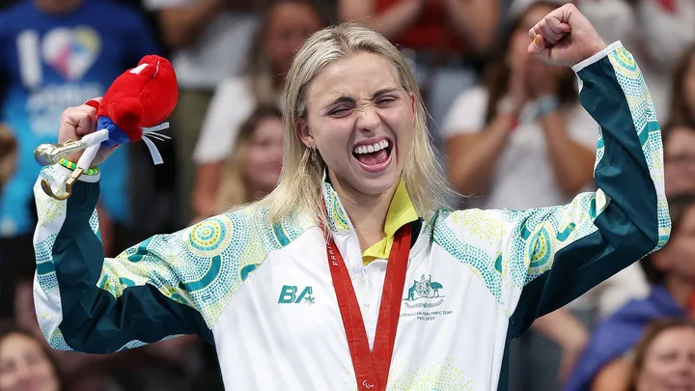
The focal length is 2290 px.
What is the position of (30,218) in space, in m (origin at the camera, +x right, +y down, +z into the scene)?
(-1.55, 0.11, 11.21)

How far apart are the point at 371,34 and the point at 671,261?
3992 millimetres

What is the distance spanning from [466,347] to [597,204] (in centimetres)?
48

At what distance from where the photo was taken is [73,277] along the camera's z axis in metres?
5.28

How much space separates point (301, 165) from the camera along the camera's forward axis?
621cm

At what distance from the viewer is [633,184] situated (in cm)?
532

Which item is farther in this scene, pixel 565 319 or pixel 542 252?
pixel 565 319

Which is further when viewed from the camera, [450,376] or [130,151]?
[130,151]

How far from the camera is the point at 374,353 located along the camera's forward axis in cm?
550

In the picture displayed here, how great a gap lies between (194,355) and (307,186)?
446 centimetres

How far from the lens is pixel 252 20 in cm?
1188

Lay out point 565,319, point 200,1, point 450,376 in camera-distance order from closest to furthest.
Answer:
point 450,376 → point 565,319 → point 200,1

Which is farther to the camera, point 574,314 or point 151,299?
point 574,314

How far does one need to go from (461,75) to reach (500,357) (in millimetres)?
5975

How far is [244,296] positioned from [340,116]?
0.53m

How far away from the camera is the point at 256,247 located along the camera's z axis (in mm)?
5852

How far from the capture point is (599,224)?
5.45m

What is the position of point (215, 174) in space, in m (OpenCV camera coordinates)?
(-0.65, -0.11, 11.31)

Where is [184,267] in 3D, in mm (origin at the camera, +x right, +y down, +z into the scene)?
(-408, 182, 5734)

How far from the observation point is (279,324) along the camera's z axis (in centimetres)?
564

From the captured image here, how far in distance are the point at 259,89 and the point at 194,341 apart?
1.50 m

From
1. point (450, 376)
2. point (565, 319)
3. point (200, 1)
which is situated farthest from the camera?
point (200, 1)

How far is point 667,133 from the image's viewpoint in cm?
1073
